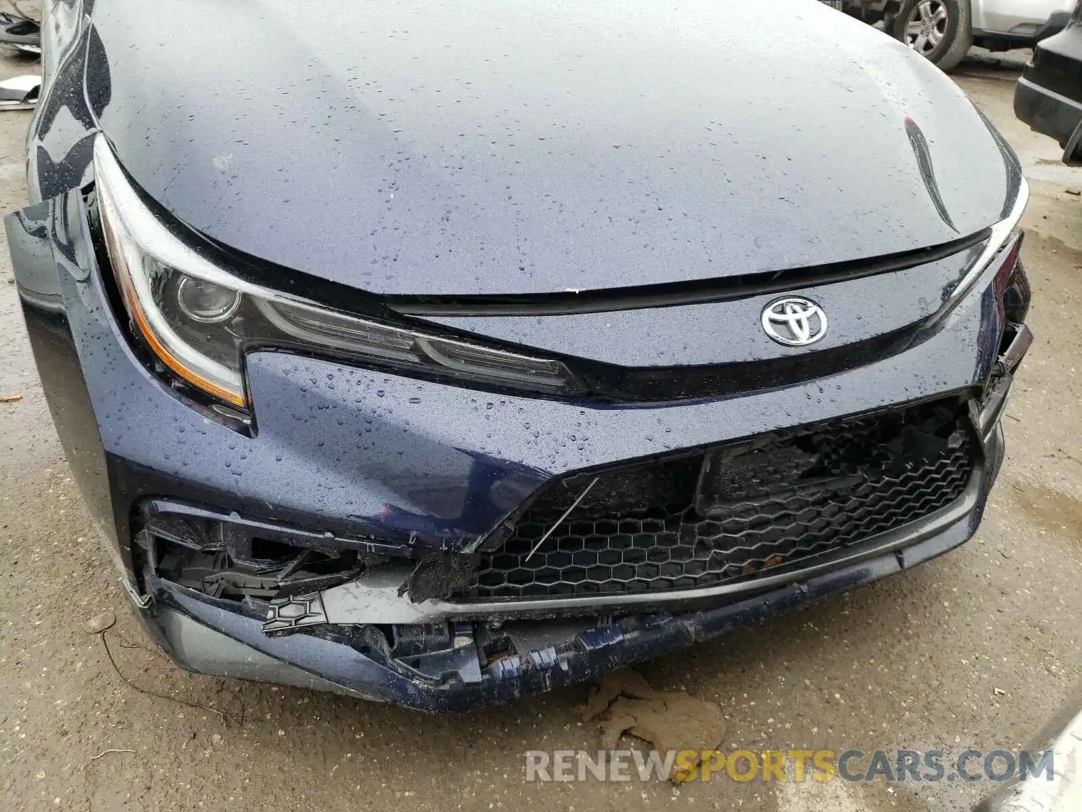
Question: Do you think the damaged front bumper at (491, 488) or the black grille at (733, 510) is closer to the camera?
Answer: The damaged front bumper is in front.

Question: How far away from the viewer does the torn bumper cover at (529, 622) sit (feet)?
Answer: Maybe 6.4ft.

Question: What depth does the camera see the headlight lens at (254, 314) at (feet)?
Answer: Depth: 5.7ft.

